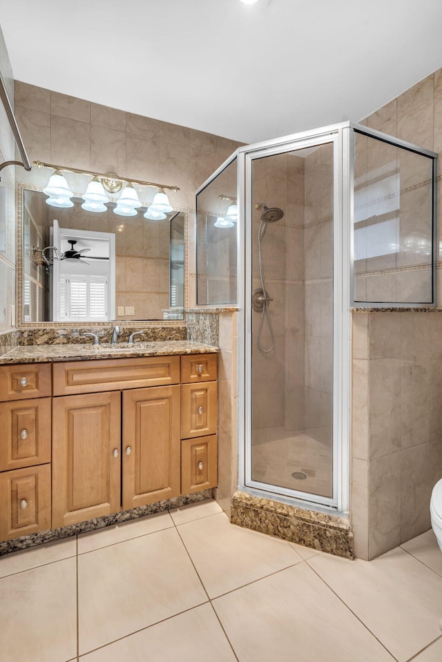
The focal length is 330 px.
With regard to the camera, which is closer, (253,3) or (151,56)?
(253,3)

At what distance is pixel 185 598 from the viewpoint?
129cm

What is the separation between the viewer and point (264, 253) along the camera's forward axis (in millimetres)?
1742

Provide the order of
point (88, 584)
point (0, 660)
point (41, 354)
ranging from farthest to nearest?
point (41, 354)
point (88, 584)
point (0, 660)

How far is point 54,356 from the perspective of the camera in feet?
5.09

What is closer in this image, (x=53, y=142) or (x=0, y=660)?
(x=0, y=660)

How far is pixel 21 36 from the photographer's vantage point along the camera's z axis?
1.67 meters

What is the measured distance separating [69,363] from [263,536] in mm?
1301

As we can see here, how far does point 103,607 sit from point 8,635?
0.31m

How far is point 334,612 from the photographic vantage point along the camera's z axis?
1223 millimetres

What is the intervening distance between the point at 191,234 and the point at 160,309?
2.06ft

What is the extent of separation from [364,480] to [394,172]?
5.18ft

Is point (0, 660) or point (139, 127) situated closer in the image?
point (0, 660)

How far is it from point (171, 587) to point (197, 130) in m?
2.82

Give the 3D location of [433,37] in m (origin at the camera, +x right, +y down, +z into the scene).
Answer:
(1.07, -1.48, 1.65)

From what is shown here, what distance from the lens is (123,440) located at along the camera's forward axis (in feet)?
5.60

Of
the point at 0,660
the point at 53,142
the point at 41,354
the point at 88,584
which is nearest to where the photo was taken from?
the point at 0,660

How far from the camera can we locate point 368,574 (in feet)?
4.58

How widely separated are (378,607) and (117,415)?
53.9 inches

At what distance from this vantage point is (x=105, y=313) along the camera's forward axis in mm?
2193

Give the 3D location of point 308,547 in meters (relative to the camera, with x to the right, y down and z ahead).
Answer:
(0.42, 1.04, 1.56)

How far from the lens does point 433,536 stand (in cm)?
164

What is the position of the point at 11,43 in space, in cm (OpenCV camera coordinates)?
(-110, -151, 171)
